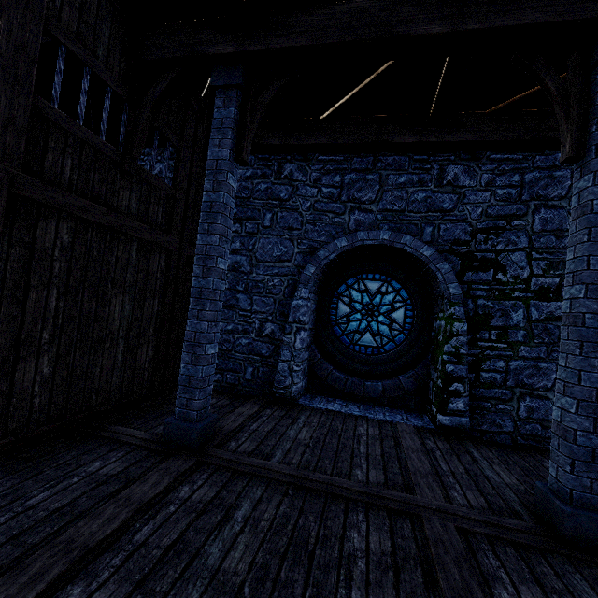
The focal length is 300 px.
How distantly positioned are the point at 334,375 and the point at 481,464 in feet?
11.1

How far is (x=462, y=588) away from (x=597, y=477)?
193 centimetres

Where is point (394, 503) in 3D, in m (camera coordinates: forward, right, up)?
(3.36, 1.08, -2.30)

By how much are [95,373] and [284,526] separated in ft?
11.0

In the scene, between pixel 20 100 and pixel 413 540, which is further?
pixel 20 100

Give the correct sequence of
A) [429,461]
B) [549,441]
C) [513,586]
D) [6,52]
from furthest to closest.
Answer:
[549,441], [429,461], [6,52], [513,586]

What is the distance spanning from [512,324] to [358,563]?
5137mm

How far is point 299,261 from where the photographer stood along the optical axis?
6.76 metres

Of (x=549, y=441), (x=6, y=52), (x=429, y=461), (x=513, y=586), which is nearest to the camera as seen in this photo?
(x=513, y=586)

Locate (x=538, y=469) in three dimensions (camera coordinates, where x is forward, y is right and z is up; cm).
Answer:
(468, 375, -267)

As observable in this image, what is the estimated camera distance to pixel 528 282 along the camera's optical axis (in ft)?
18.8

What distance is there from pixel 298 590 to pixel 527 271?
624 centimetres

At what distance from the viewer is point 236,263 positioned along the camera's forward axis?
710 cm

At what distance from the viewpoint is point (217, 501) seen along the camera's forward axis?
3.11 m

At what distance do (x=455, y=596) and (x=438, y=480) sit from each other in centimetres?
186

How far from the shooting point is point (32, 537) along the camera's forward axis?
2410mm

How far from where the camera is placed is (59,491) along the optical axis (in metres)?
3.01

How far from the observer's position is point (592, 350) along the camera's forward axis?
3123mm

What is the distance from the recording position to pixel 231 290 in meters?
7.09

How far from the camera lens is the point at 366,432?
544 centimetres

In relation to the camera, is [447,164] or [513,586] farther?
[447,164]

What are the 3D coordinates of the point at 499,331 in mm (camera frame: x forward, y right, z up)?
(5781, 3875, -623)

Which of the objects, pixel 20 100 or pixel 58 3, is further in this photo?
pixel 58 3
